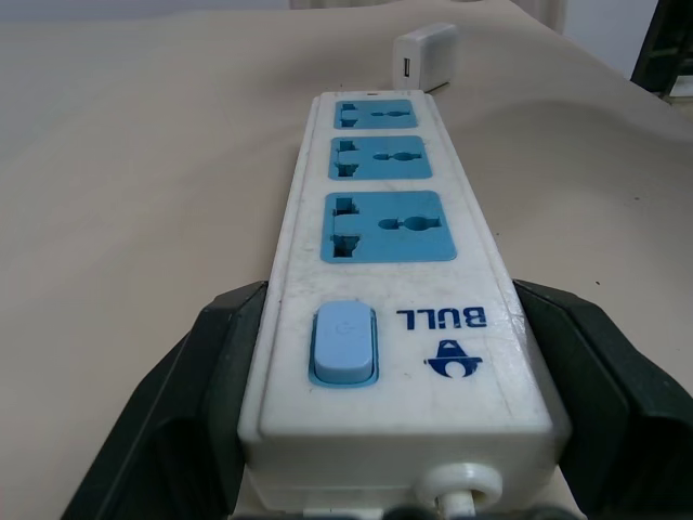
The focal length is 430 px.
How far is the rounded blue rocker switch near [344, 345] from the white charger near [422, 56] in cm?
22.3 centimetres.
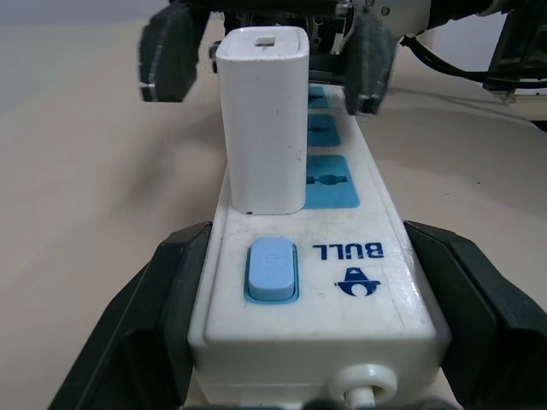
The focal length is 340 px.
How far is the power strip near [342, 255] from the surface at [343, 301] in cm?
1.4 centimetres.
